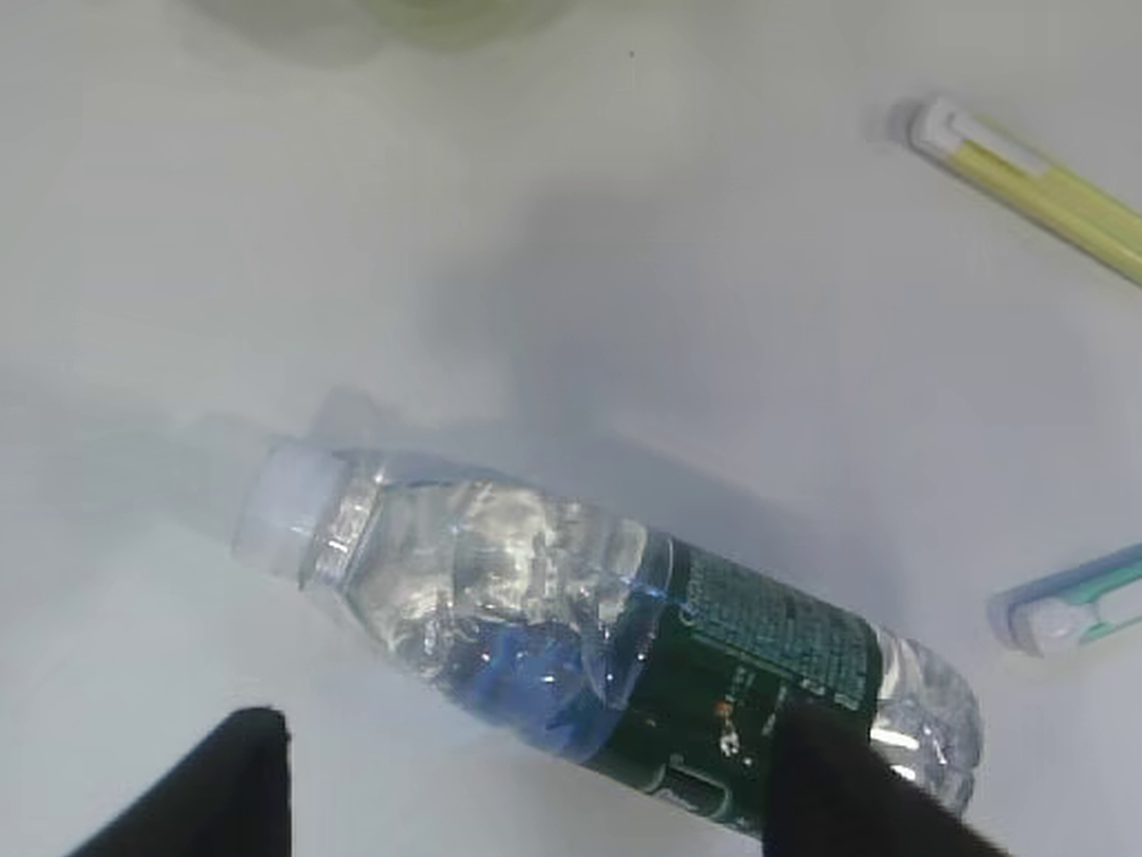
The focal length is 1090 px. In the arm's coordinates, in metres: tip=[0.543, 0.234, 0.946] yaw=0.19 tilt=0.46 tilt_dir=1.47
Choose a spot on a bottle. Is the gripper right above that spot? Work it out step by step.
Bottle: pixel (635, 655)
Spot straight below the gripper: (442, 674)
Gap right in the picture ~ 0.042 m
Gap up in the picture ~ 0.006 m
Picture right, in the arm's axes = (cos(yaw), sin(yaw)) = (cos(0.19), sin(0.19)) = (0.982, 0.189)
Picture up, in the arm's axes = (-sin(yaw), cos(yaw)) = (-0.189, 0.982)
Move = gap right * picture right + gap up * picture up = 0.042 * (0.982, 0.189) + 0.006 * (-0.189, 0.982) = (0.040, 0.014) m
New position = tip + move = (0.543, 0.234) + (0.040, 0.014) = (0.583, 0.248) m
Length of the move = sqrt(0.040**2 + 0.014**2) = 0.042 m
Lined up (within 0.02 m)? 0.042 >= 0.02, so no
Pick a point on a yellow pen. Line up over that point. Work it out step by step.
Yellow pen: pixel (971, 148)
Spot straight below the gripper: (442, 674)
Gap right in the picture ~ 0.150 m
Gap up in the picture ~ 0.144 m
Picture right, in the arm's axes = (cos(yaw), sin(yaw)) = (cos(0.19), sin(0.19)) = (0.982, 0.189)
Picture up, in the arm's axes = (-sin(yaw), cos(yaw)) = (-0.189, 0.982)
Move = gap right * picture right + gap up * picture up = 0.150 * (0.982, 0.189) + 0.144 * (-0.189, 0.982) = (0.120, 0.170) m
New position = tip + move = (0.543, 0.234) + (0.120, 0.170) = (0.663, 0.404) m
Length of the move = sqrt(0.120**2 + 0.170**2) = 0.208 m
Lined up before the move (within 0.02 m)? 0.208 >= 0.02, so no
